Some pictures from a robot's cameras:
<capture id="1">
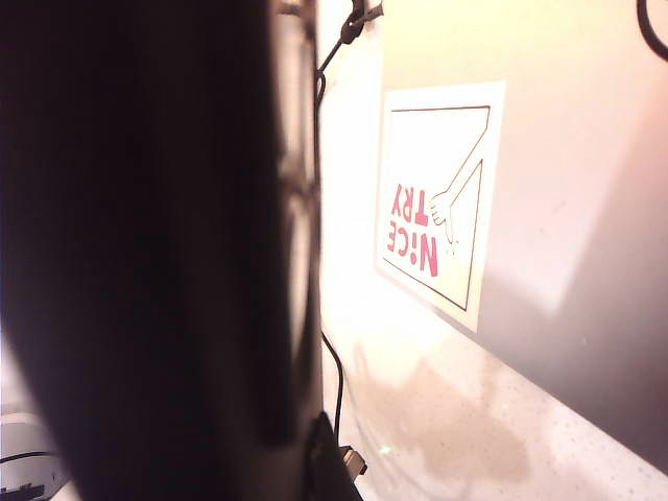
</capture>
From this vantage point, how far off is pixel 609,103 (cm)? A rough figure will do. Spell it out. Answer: twelve centimetres
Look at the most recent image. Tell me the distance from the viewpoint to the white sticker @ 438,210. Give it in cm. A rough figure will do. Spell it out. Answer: twenty centimetres
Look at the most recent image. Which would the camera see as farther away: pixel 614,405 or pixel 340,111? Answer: pixel 340,111
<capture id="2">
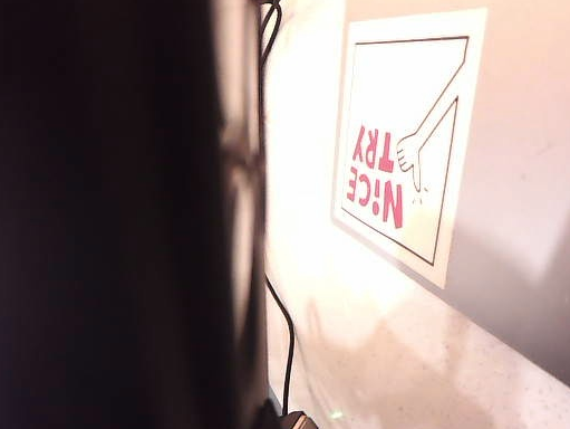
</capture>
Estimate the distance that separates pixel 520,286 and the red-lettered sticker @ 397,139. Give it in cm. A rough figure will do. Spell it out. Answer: eight centimetres
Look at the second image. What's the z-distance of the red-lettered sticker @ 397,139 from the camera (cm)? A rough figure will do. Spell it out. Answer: twenty centimetres
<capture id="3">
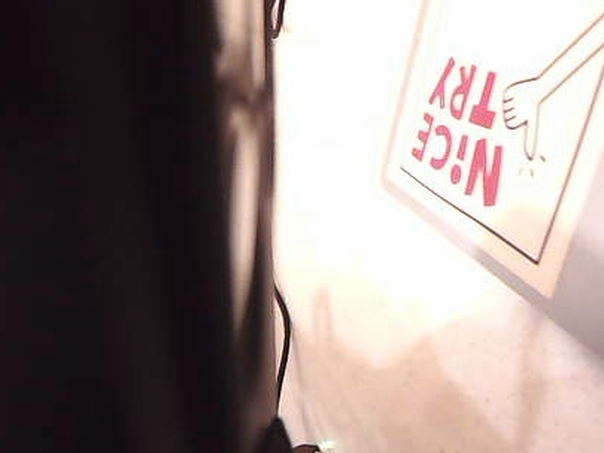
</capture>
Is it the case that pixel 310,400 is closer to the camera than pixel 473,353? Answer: no
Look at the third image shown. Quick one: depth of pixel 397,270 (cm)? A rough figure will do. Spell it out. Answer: twenty-eight centimetres
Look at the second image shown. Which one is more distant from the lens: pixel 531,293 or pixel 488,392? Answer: pixel 488,392
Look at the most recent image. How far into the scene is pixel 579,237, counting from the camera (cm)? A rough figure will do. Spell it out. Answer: sixteen centimetres
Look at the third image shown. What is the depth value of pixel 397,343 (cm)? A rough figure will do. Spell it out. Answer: twenty-eight centimetres
